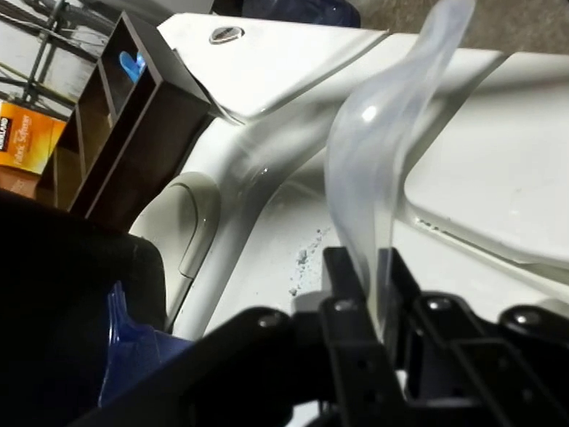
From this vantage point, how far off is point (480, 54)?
340 millimetres.

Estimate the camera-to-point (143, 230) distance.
475 millimetres.

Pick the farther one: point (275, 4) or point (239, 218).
Point (275, 4).

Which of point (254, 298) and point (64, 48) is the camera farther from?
Point (64, 48).

